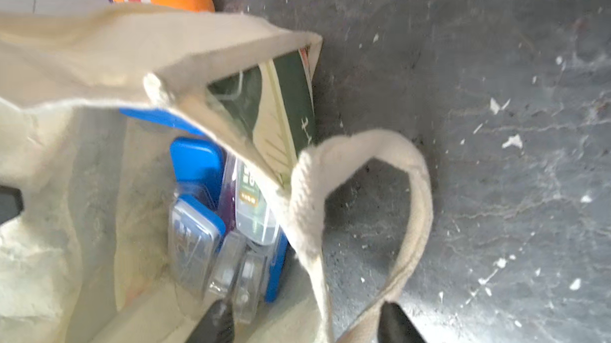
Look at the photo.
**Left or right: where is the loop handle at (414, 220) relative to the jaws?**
Looks like right.

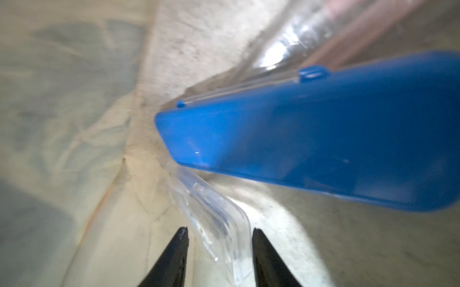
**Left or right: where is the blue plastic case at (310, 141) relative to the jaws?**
Looks like right.

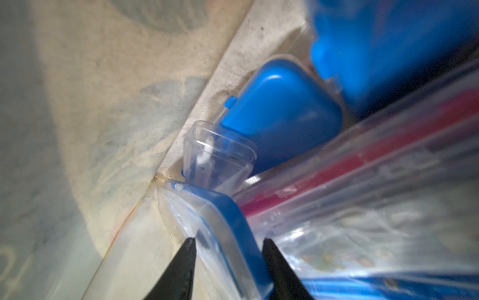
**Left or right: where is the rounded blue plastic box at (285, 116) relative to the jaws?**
Looks like right.

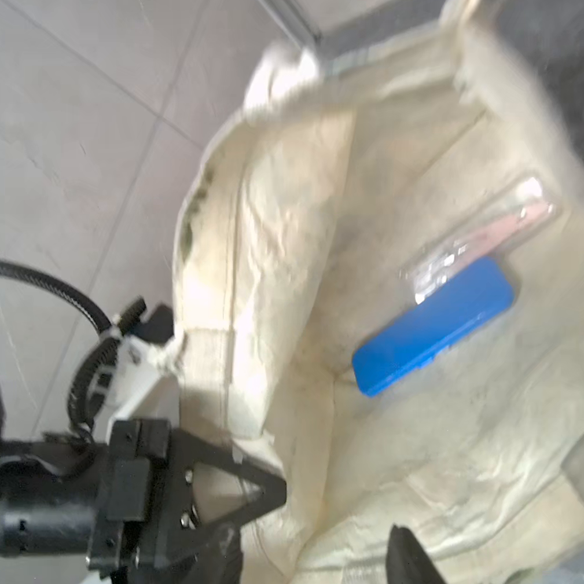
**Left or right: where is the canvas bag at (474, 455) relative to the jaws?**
Looks like right.

